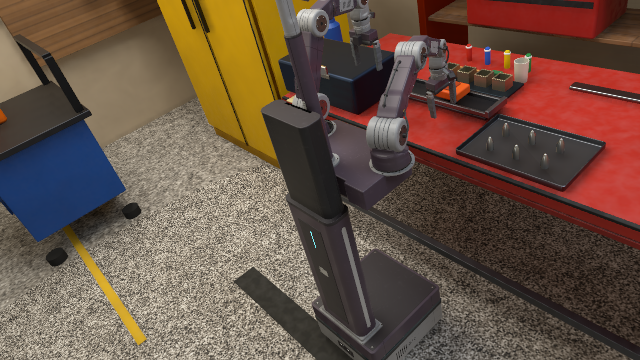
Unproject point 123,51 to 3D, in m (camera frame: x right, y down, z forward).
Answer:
(-1.780, -1.164, 4.229)

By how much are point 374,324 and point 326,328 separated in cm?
30.2

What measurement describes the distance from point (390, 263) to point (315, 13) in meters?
1.194

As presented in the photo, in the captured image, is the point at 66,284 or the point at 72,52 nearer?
the point at 66,284

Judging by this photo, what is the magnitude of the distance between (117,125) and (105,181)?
1.451m

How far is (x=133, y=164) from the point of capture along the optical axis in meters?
4.011

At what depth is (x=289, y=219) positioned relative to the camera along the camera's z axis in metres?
2.980

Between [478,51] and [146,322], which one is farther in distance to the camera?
[146,322]

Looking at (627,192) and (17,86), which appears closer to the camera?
(627,192)

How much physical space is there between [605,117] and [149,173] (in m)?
3.243

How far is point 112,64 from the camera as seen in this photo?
13.799 ft

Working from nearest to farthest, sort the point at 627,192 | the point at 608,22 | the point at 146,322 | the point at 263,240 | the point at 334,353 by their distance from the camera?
the point at 627,192 → the point at 334,353 → the point at 608,22 → the point at 146,322 → the point at 263,240

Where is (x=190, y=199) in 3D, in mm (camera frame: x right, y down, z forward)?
(-944, 142, 3403)

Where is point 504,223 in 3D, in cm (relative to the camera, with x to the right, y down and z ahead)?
(100.8, 23.8, 255.2)

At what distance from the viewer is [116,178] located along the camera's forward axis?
10.480ft

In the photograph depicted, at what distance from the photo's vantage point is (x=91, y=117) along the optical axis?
13.924ft

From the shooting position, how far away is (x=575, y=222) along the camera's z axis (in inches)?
56.18

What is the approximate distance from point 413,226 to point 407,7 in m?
2.132

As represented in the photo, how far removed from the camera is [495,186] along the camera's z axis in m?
1.603

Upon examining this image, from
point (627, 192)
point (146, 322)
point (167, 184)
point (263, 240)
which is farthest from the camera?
point (167, 184)

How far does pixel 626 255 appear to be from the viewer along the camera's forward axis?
2223 mm

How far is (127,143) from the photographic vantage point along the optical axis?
4.357 m

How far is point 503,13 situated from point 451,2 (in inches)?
24.45
